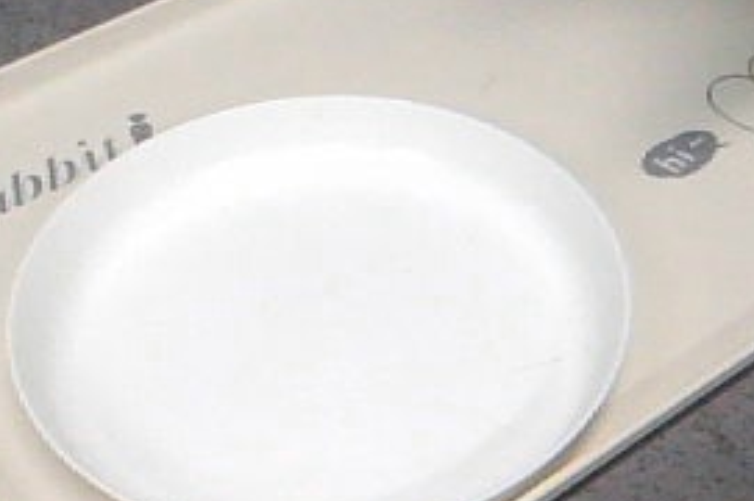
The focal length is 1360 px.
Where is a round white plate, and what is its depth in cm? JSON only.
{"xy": [321, 321], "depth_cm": 41.4}
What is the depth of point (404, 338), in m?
0.408
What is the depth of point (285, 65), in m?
0.508
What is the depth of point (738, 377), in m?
0.398
